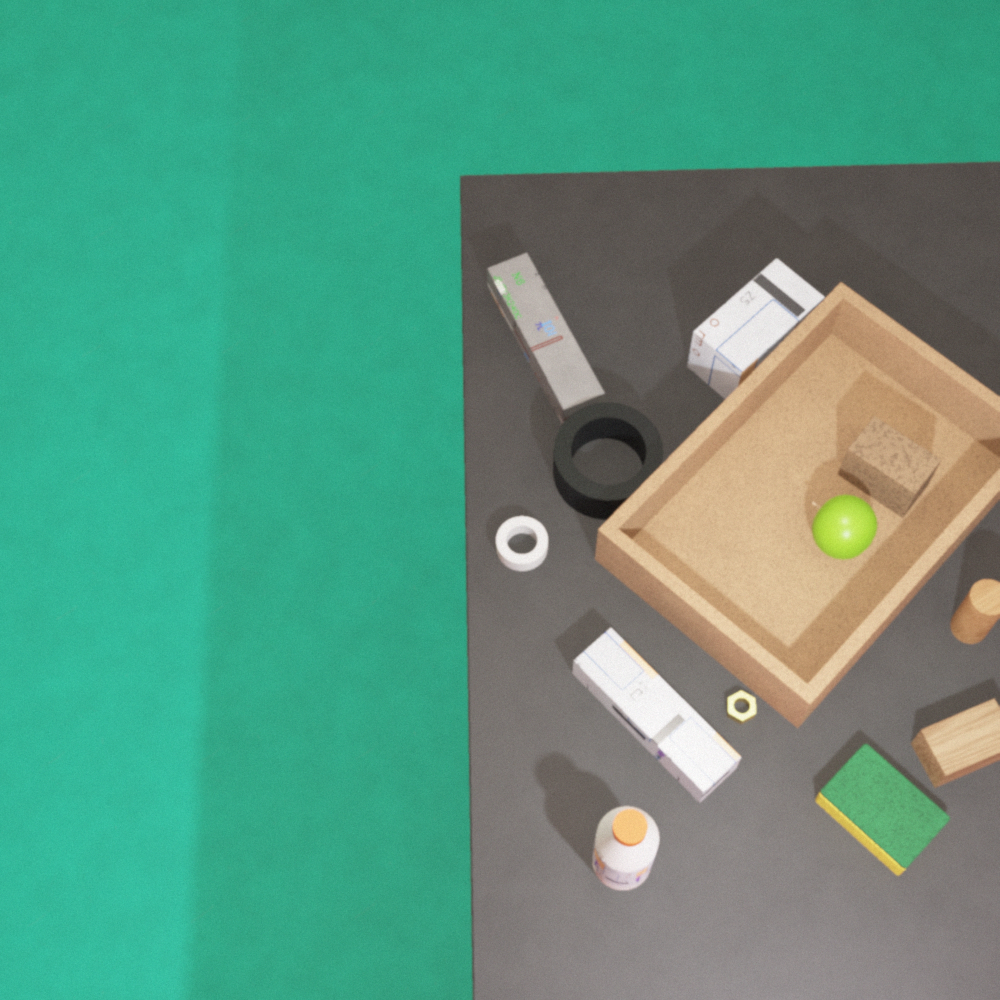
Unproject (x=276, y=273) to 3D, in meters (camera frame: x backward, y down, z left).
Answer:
(-2.581, -0.355, 0.350)

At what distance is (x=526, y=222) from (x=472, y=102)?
0.951 metres

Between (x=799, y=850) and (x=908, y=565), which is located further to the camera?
(x=908, y=565)

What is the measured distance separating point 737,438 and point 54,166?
144.3 cm

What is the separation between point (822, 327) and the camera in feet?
5.620

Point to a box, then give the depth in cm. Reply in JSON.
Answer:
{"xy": [750, 327], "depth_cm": 168.7}

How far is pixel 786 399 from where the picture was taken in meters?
1.733

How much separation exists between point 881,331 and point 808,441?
0.134 metres

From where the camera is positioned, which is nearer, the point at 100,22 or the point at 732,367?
the point at 732,367

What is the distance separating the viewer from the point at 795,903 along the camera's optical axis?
4.974ft

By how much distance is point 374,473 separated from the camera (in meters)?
2.433

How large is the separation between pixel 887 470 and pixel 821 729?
0.264 metres

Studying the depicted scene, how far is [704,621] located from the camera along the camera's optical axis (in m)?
1.563

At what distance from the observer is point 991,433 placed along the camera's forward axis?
5.513ft

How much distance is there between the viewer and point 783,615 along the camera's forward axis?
1.632 meters

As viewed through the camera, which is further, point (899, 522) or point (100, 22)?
point (100, 22)

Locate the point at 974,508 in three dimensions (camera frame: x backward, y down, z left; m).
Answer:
(-1.599, 0.008, -0.460)

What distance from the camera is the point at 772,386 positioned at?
1.711 meters
